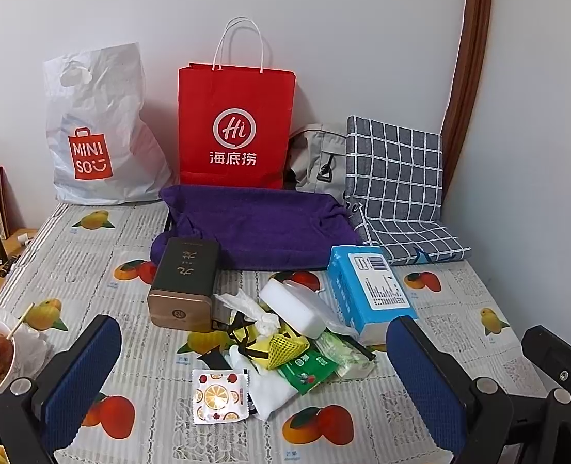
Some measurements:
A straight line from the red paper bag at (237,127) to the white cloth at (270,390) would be 483 mm long.
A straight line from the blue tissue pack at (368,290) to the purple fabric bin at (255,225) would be 267 mm long.
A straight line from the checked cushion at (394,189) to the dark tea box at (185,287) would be 492 mm long.
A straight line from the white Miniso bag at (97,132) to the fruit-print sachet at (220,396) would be 464 mm long.
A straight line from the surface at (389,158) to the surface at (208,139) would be 383 mm long.
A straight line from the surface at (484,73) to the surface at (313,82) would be 488 mm long.
